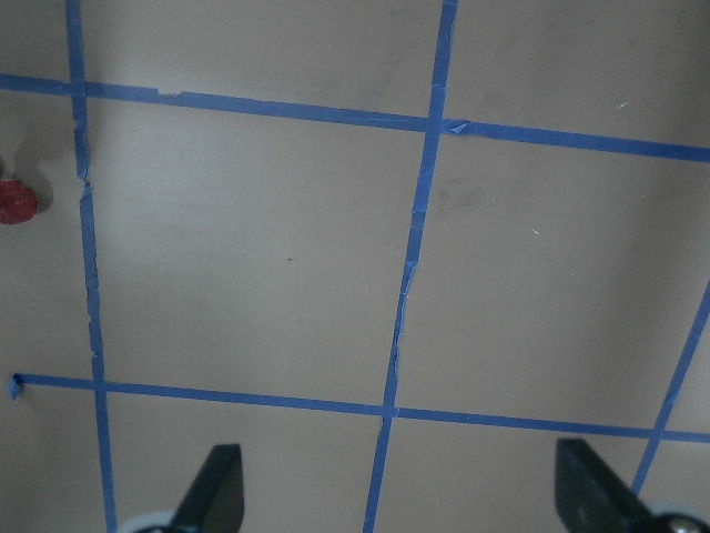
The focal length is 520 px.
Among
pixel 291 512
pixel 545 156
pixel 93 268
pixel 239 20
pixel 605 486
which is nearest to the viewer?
pixel 605 486

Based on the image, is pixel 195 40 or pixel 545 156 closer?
pixel 195 40

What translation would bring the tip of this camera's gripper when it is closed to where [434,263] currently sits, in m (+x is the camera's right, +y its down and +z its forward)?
(0.047, -0.061, 0.231)

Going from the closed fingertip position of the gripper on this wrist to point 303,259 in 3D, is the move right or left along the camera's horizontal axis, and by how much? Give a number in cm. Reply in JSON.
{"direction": "left", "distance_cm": 5.3}

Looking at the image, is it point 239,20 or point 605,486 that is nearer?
point 605,486

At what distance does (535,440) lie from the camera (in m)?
0.450

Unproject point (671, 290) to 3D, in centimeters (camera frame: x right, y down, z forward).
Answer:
(24.5, 1.7, 39.9)

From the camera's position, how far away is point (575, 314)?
40.7cm

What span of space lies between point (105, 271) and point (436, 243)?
0.253 metres

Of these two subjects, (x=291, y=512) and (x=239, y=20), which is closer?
(x=239, y=20)

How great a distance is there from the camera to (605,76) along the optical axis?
344 mm

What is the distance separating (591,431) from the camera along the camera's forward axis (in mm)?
446

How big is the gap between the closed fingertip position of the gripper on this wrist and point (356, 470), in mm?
325

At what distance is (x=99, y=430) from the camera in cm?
44.6

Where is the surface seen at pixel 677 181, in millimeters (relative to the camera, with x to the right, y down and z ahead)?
(230, -62, 369)

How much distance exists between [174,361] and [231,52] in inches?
9.54

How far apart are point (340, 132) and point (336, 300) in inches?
5.02

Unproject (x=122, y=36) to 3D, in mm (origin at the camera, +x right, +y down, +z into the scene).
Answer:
(-153, -152, 336)

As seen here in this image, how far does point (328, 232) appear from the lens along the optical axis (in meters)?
0.383

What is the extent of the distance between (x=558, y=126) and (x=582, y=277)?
11.7 centimetres

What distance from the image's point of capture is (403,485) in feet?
1.534

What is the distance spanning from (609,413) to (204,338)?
34.6 centimetres

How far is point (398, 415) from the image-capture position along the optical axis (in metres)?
0.441

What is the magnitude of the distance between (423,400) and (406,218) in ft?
0.524

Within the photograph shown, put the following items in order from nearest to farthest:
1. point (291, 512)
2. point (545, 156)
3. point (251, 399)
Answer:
point (545, 156)
point (251, 399)
point (291, 512)

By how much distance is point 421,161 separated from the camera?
365mm

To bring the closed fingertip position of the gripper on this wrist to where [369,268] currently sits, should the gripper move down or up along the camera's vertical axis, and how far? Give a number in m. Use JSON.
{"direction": "up", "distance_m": 0.058}
